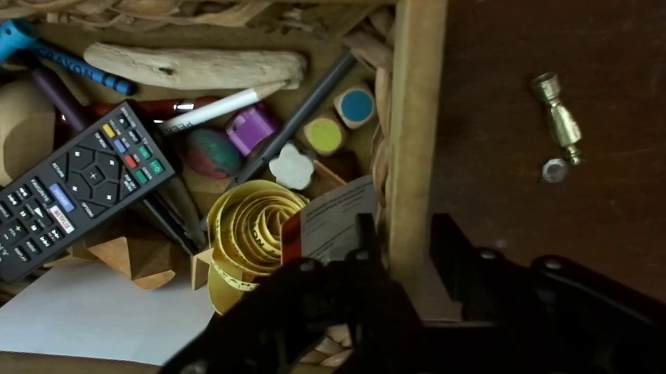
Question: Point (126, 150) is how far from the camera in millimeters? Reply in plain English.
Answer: The camera is separated from point (126, 150) by 205 millimeters.

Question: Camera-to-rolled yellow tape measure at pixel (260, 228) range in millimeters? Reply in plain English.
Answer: The rolled yellow tape measure at pixel (260, 228) sits 221 millimeters from the camera.

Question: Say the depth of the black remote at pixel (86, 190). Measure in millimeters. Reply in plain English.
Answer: By my estimate, the black remote at pixel (86, 190) is 214 millimeters from the camera.

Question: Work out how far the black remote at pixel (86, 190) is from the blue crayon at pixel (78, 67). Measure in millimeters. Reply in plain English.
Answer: A straight line from the black remote at pixel (86, 190) to the blue crayon at pixel (78, 67) would be 68 millimeters long.

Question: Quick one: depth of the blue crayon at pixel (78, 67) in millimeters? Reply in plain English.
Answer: From the lens, the blue crayon at pixel (78, 67) is about 210 millimeters away.

